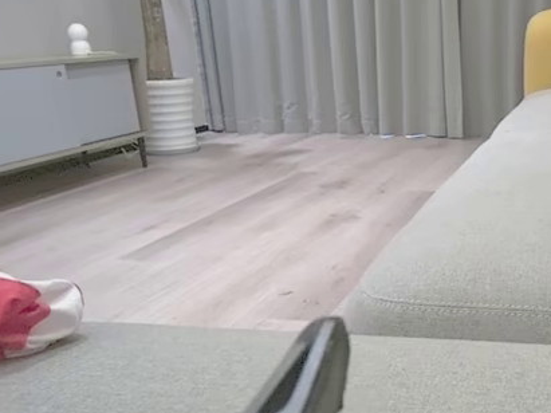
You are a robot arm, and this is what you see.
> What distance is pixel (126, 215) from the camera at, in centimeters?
254.3cm.
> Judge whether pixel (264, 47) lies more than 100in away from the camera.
Yes.
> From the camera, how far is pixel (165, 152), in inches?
145.7in.
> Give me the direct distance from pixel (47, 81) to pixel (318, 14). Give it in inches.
65.0in.
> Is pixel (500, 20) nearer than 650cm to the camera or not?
Yes.
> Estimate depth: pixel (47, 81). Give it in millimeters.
2847mm.
